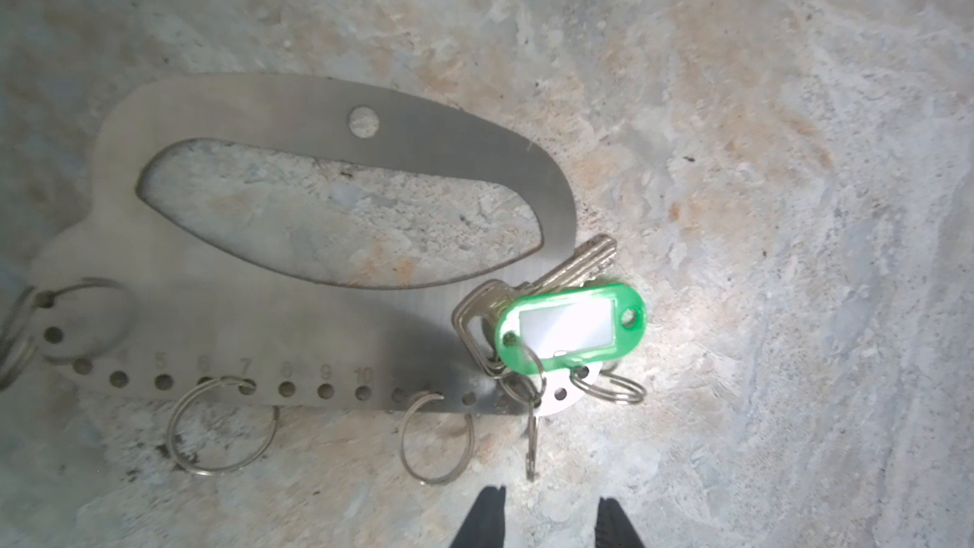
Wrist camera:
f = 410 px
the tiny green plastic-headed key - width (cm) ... 2.3
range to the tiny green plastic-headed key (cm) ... 12.7
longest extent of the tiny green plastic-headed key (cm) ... 4.9
